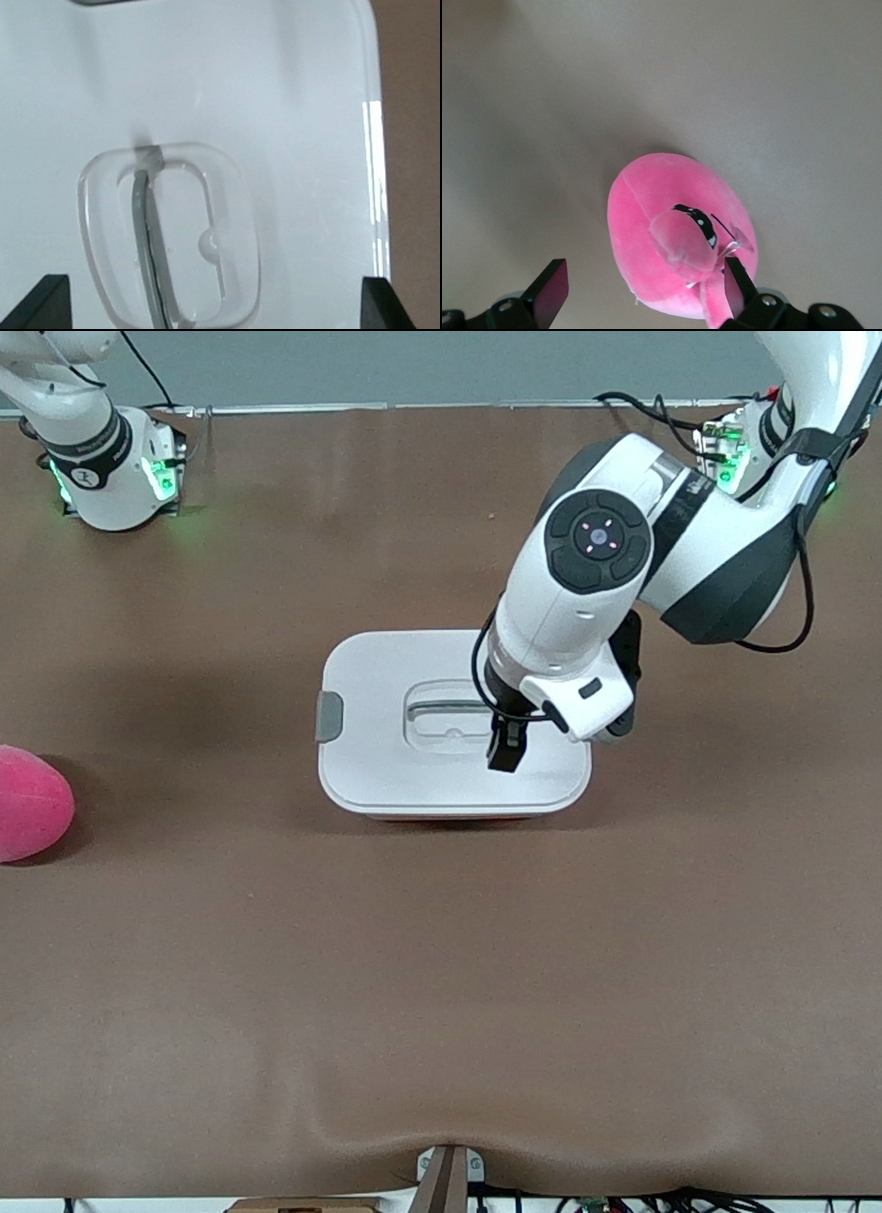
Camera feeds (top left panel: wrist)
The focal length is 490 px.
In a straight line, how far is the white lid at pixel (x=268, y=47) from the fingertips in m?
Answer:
0.122 m
